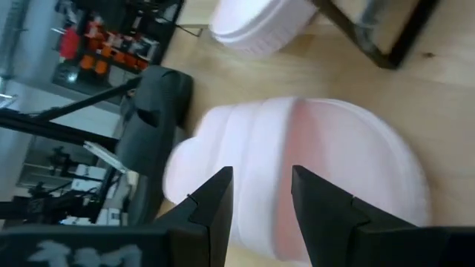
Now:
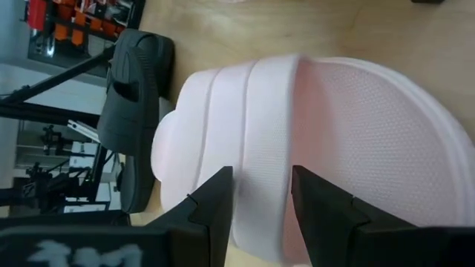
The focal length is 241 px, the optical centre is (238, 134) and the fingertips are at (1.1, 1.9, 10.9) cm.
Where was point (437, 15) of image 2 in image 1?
[396, 78]
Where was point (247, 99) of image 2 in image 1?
[252, 127]
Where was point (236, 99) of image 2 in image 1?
[244, 127]
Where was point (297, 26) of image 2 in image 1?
[297, 75]
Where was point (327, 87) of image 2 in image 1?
[317, 119]
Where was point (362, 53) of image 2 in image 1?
[344, 99]
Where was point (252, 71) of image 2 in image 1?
[261, 107]
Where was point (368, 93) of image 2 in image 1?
[347, 125]
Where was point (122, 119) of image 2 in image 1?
[142, 142]
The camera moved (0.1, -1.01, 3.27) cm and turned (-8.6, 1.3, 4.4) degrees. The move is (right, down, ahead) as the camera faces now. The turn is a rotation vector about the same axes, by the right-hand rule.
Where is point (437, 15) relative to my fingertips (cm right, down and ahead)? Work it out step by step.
In image 1: (396, 78)
Lens distortion: small
With the camera's turn undone = (396, 78) rotated by (8.6, -1.3, -4.4) degrees = (390, 27)
Parallax in x = 390 − 437 = -47 px
Pixels from centre = 390 − 238 = 152 px
Depth = (focal length × move right − pixels from centre × move ahead) / parallax = (241 × 0.1 − 152 × 3.27) / (-47) = (24.1 − 497.04) / (-47) = -472.94 / (-47) = 10.1 cm
Right of the camera ≈ 8.5 cm
Down from the camera ≈ -5.1 cm
Offset = (right, down, depth) − fingertips = (8.5, -5.1, 10.1) − (1.1, 1.9, 10.9) = (7.4, -7.0, -0.8) cm
Between the fingers? no
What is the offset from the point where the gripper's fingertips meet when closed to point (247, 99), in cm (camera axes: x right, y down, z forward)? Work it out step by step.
In image 1: (252, 127)
Lens distortion: small, but the point shifts too little to triangulate reliably
Depth by eye ≈ 11.0 cm
Right of the camera = (x − centre x) × depth / focal length = (247 − 238) × 11.0 / 241 = 0.4 cm
Down from the camera = (y − centre y) × depth / focal length = (99 − 134) × 11.0 / 241 = -1.6 cm
Offset = (right, down, depth) − fingertips = (0.4, -1.6, 11.0) − (1.1, 1.9, 10.9) = (-0.7, -3.5, 0.1) cm
Between the fingers? no
